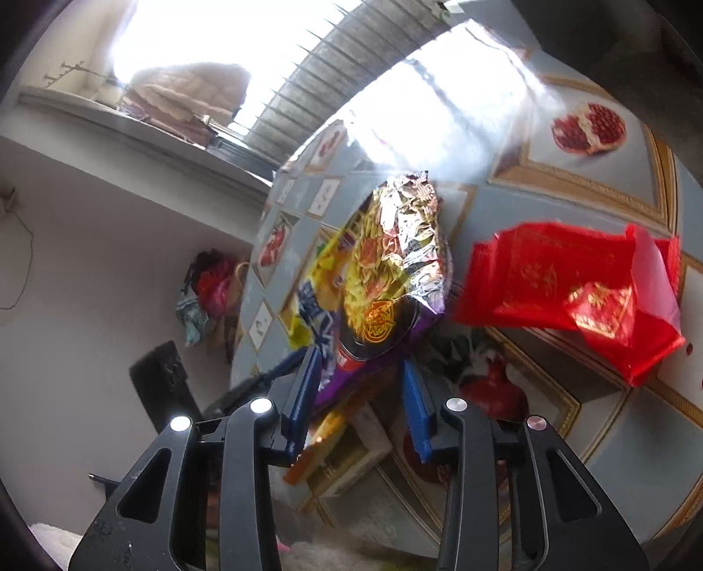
Operator: Tell me the distance from the viewpoint to the spot at pixel column 547, row 324. Report lengths in mm.
Robot: It's about 92 mm away.
Operator: i need the depth for the spot at pixel column 193, row 231
Report lengths in mm.
Robot: Roughly 1129 mm.
Operator: What's the depth to the spot at pixel column 143, row 205 in mm?
Robot: Somewhere near 926 mm.
Operator: Need to know if the spot at pixel column 497, row 423 is further from the camera than the spot at pixel column 197, row 113. (yes/no)
Robot: No.
Operator: Judging by depth only, is the spot at pixel column 485, row 431 nearer to the viewer than the spot at pixel column 327, row 226? (yes/no)
Robot: Yes.
Operator: Q: distance between the spot at pixel column 497, row 423 and the spot at pixel column 485, row 431 in mm?
Robot: I get 12 mm.
